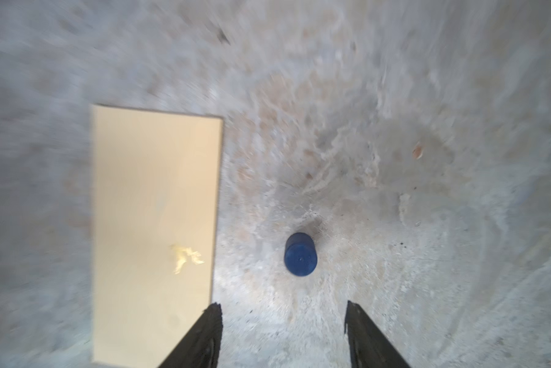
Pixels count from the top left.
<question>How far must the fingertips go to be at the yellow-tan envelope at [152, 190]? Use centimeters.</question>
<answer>I'd put it at 14.9 cm.</answer>
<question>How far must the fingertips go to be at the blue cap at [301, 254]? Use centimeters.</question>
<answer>I'd put it at 6.0 cm.</answer>
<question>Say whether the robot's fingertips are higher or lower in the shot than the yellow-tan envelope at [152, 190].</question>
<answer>The robot's fingertips are lower in the shot.</answer>
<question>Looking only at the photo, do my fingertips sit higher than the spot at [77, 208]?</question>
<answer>No.</answer>
